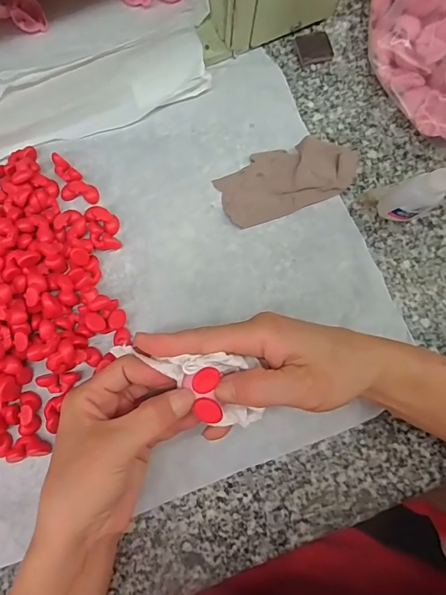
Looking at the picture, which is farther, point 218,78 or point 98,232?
point 218,78

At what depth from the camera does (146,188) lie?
0.334 meters

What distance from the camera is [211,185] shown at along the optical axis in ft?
1.121

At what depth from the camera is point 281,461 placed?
1.019ft

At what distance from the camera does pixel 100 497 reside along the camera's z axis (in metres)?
0.214

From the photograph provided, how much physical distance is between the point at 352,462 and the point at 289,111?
0.286 meters

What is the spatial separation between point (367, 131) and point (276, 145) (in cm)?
8.1

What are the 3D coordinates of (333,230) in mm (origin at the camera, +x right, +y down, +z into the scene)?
(89, -57, 343)

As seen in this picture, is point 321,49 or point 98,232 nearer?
point 98,232

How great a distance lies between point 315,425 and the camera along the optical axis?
1.038ft

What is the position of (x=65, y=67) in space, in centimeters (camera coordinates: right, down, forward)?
(-13.5, -19.8, 32.3)

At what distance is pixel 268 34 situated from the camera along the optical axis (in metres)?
0.357

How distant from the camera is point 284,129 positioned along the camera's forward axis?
351 mm

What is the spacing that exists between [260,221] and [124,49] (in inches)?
7.35

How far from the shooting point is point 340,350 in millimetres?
243

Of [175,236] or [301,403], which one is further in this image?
[175,236]

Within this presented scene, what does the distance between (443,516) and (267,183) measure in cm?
74.8

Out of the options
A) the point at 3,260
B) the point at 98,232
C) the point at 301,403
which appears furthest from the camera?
the point at 98,232

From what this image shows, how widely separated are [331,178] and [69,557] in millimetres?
314

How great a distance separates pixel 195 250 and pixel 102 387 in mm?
135

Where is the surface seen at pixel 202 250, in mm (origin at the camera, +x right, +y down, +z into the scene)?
(-19, -40, 330)

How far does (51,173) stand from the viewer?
33.0 centimetres

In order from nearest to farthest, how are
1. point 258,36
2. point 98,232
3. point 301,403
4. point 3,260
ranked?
point 301,403
point 3,260
point 98,232
point 258,36
